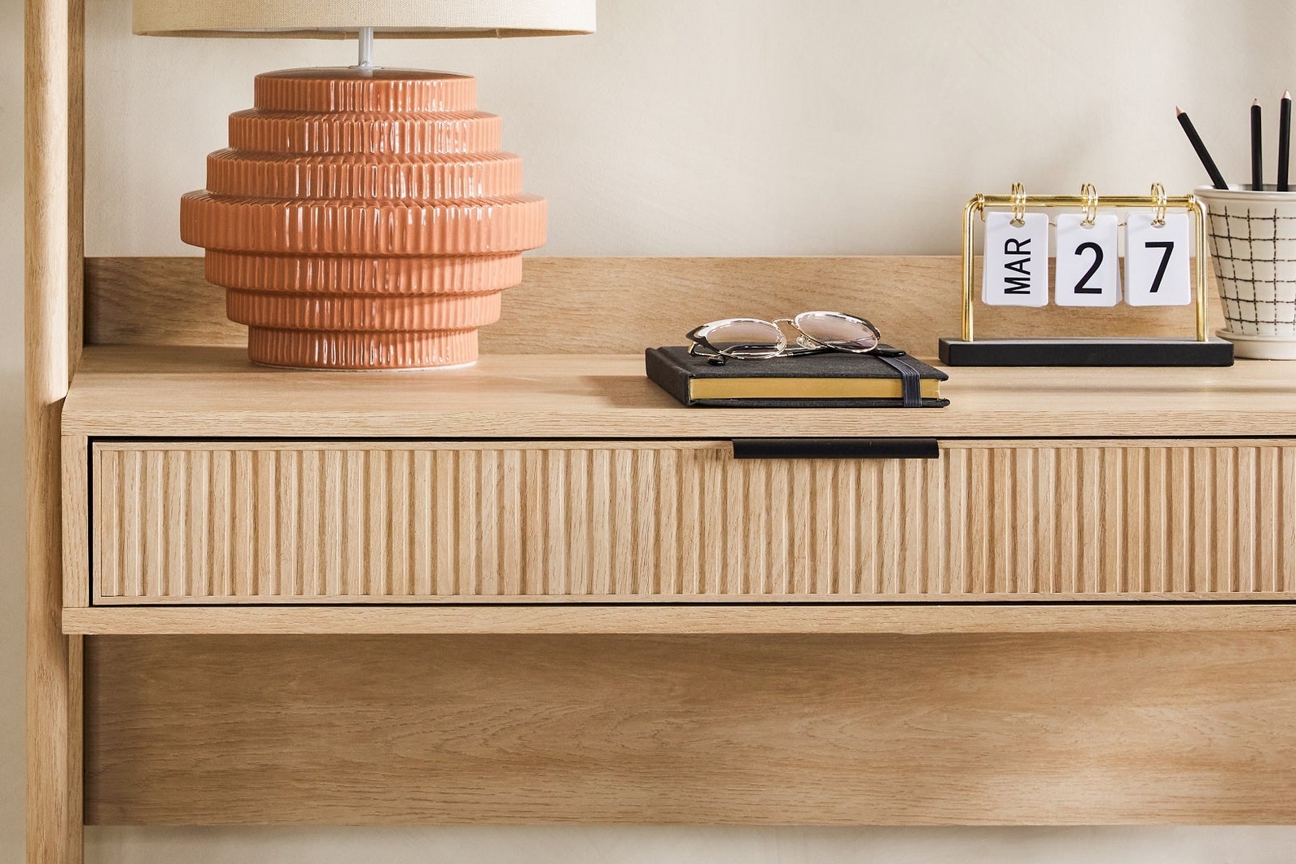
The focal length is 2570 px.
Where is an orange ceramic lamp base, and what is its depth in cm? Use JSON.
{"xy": [363, 218], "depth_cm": 176.1}
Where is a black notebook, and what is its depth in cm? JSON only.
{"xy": [796, 379], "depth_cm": 168.7}
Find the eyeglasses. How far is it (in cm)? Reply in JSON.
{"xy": [781, 337], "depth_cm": 179.1}
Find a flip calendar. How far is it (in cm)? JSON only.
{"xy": [1084, 275], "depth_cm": 188.6}
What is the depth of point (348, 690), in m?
1.988
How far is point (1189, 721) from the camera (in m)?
1.993
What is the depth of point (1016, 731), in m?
1.997
